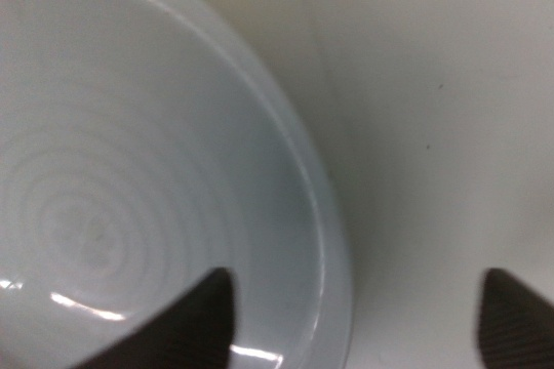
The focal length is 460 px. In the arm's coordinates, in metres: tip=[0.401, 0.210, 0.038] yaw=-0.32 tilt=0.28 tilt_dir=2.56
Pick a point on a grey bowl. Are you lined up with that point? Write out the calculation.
Grey bowl: at (123, 185)
Going straight down, the gripper lands at: (372, 265)
Offset right in the picture ≈ -0.080 m
Offset up in the picture ≈ 0.021 m
Picture right, in the arm's axes = (cos(yaw), sin(yaw)) = (cos(-0.32), sin(-0.32)) = (0.949, -0.315)
Picture up, in the arm's axes = (-sin(yaw), cos(yaw)) = (0.315, 0.949)
Move = offset right × picture right + offset up × picture up = -0.080 × (0.949, -0.315) + 0.021 × (0.315, 0.949) = (-0.069, 0.045) m
Target = tip + move = (0.401, 0.210) + (-0.069, 0.045) = (0.332, 0.255) m
Distance to move = √((-0.069)² + 0.045²) = 0.082 m
Lined up (within 0.02 m)? 0.082 ≥ 0.02, so no
